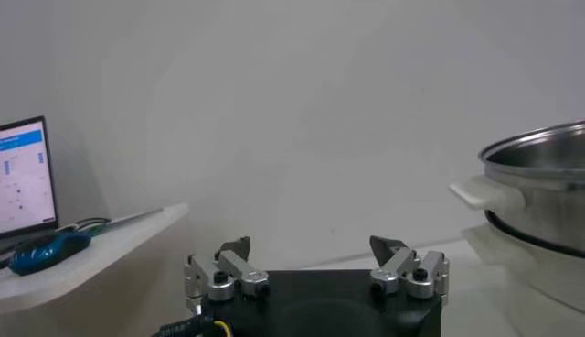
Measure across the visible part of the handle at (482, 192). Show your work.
Actual size ≈ 8.0 cm
Opposite edges: (449, 187), (523, 199)
Size in the image = √((523 - 449)² + (199 - 187)²) = 75 px
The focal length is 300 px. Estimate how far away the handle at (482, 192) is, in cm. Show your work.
Depth = focal length · actual size / size in the image = 300 · 8.0 / 75 = 32.0 cm
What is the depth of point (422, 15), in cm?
57.0
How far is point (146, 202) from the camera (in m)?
0.69
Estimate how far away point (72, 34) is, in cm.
65.4
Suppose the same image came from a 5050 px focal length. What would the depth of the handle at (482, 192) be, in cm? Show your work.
Depth = focal length · actual size / size in the image = 5050 · 8.0 / 75 = 538.7 cm
